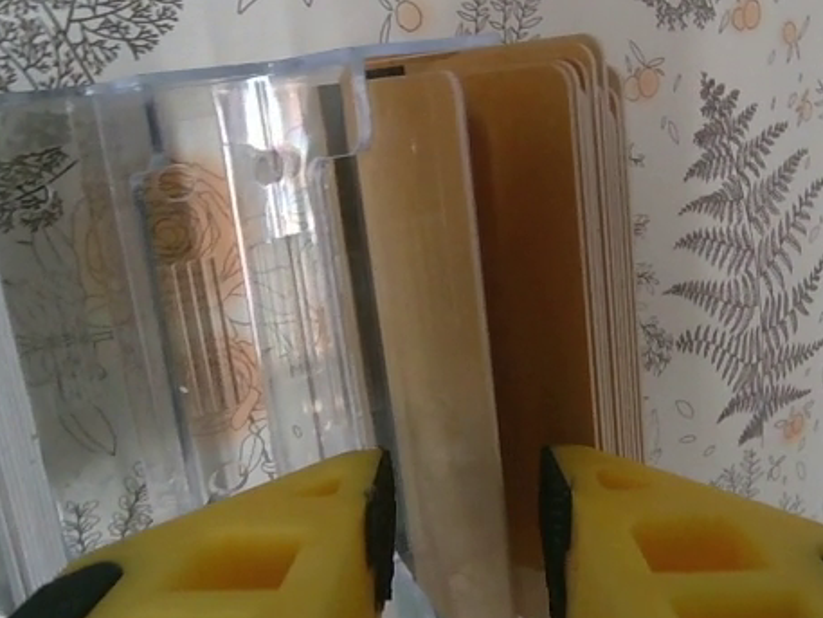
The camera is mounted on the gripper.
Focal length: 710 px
The gold card sits two centimetres from the gripper's fingertips.
